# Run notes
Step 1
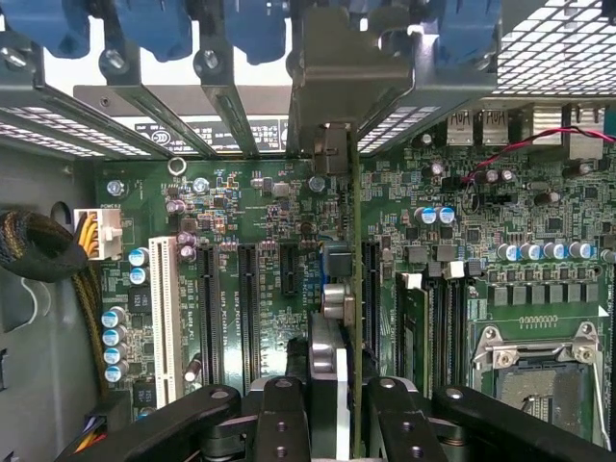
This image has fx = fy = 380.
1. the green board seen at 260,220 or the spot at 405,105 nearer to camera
The spot at 405,105.
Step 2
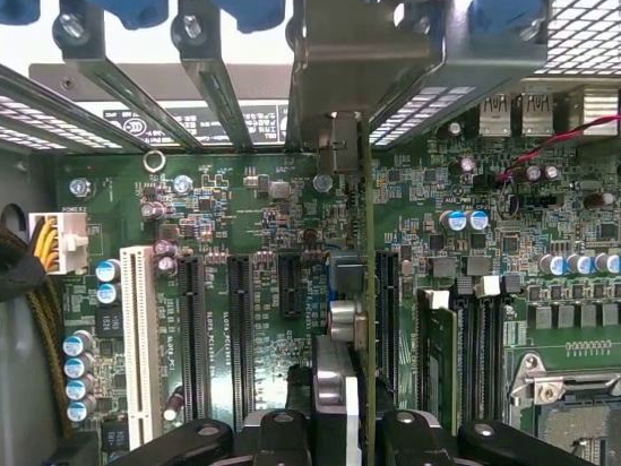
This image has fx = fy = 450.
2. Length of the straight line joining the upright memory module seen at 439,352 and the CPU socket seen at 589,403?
Roughly 8.4 centimeters.
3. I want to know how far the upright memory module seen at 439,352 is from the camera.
Roughly 17.7 centimeters.
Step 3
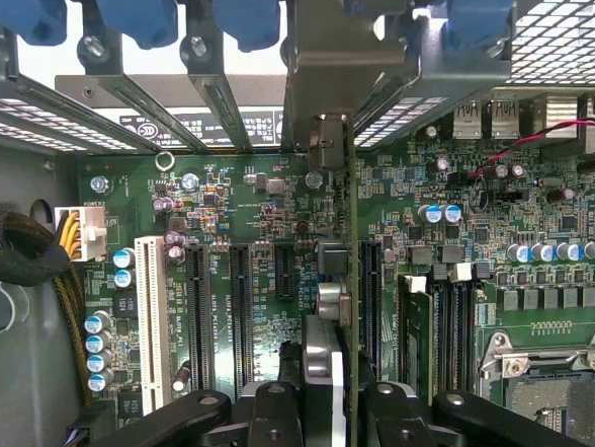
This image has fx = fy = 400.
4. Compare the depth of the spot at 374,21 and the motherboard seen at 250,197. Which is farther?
The motherboard seen at 250,197.
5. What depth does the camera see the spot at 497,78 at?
Roughly 8.5 centimeters.
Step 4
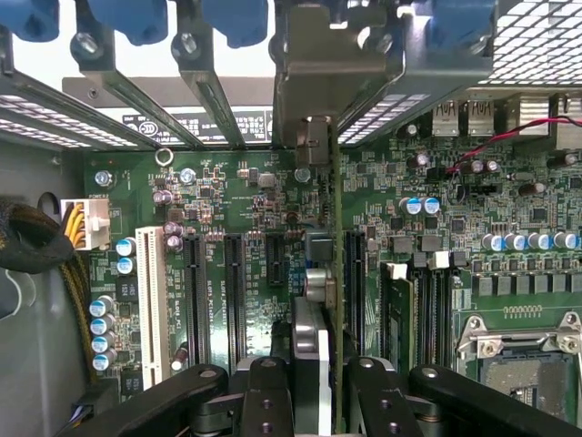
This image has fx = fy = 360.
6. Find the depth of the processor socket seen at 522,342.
Roughly 19.4 centimeters.
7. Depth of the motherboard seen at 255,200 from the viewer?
Roughly 18.4 centimeters.
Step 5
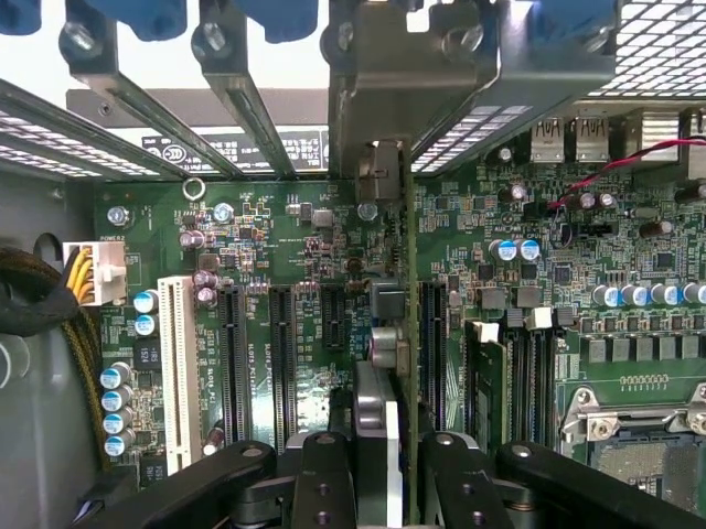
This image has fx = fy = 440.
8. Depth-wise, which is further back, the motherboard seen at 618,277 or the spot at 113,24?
The motherboard seen at 618,277.
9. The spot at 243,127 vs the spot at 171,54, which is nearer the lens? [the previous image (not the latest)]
The spot at 171,54.
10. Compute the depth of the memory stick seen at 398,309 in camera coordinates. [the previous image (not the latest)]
Roughly 17.3 centimeters.
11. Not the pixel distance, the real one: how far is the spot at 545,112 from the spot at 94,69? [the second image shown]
Roughly 16.6 centimeters.
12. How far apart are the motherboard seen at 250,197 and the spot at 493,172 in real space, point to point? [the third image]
Roughly 11.5 centimeters.
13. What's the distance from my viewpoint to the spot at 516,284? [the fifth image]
Roughly 18.3 centimeters.
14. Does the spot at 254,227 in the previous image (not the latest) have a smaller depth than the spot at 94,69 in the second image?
No.
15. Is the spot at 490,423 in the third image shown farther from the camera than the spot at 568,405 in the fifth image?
No.
